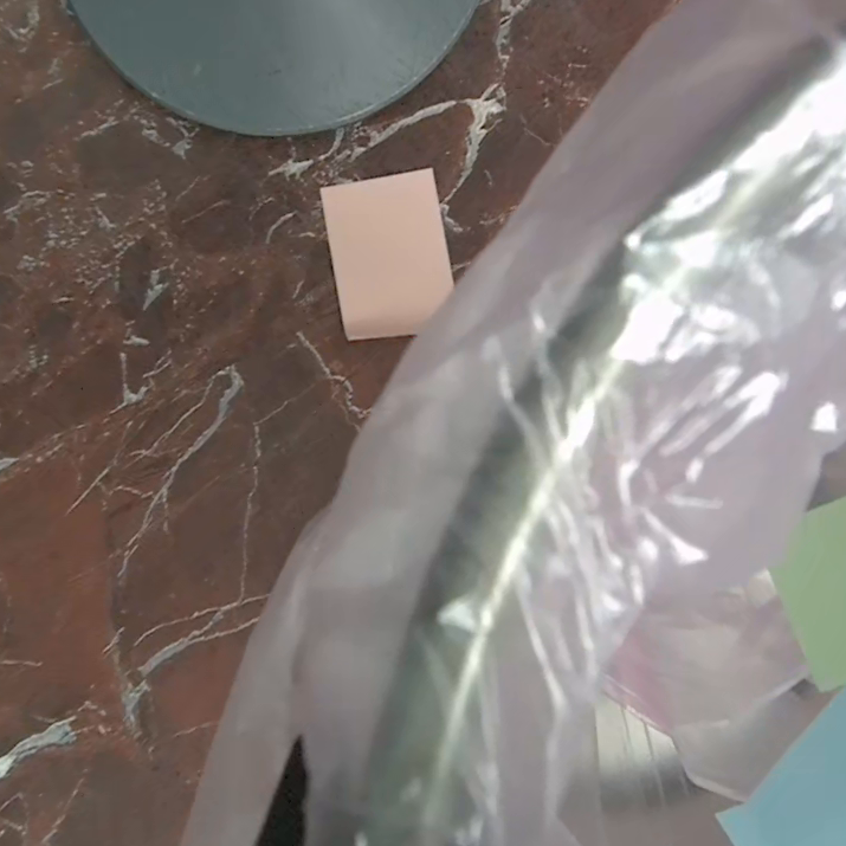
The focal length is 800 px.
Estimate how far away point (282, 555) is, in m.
0.34
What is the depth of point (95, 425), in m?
0.34
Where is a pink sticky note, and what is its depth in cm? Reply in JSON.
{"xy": [382, 218], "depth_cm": 35.3}
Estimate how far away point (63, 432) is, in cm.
33.6
